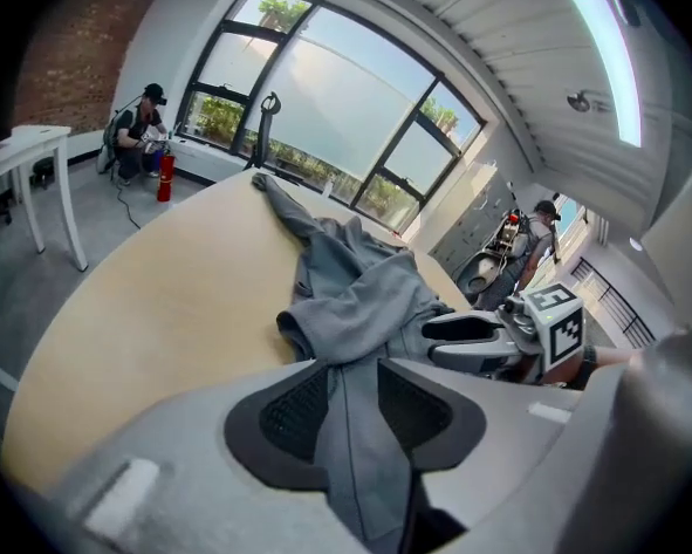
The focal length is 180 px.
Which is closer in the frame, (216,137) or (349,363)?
(349,363)

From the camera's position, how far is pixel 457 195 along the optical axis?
1.797 m

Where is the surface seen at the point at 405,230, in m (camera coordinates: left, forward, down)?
(-0.888, 2.498, -0.699)

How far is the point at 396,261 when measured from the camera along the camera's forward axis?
0.435 meters

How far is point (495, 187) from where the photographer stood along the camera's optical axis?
1.491 meters

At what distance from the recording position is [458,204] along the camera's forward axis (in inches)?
69.06

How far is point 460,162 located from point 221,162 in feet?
9.523

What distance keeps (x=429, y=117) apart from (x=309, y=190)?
176.0cm

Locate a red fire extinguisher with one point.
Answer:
(165, 179)

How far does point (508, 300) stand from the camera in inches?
6.78

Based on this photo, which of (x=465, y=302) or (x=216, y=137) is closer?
(x=465, y=302)

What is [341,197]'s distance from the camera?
2.219m

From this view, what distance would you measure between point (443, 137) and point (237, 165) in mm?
2481

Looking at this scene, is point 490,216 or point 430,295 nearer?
point 430,295

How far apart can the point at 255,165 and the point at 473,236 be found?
2.455 metres

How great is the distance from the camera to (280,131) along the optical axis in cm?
160.2

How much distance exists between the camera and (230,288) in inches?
7.52

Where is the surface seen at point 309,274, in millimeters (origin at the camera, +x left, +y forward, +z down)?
(57, 273, -4)

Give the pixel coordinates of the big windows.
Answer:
(322, 107)
